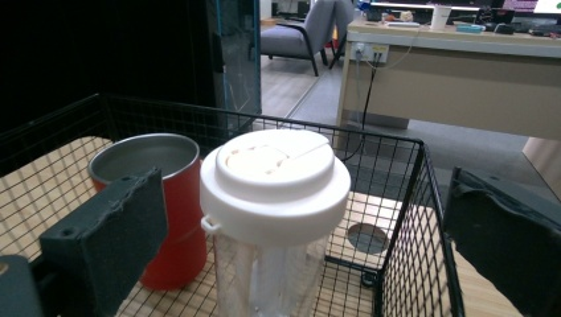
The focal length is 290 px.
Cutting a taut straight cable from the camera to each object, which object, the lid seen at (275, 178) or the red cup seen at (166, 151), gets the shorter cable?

The lid

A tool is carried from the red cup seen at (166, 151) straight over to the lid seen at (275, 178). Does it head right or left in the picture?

Right

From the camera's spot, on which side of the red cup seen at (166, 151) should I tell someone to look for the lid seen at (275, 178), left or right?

Right

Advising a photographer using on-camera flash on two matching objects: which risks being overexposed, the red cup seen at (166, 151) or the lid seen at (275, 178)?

The lid

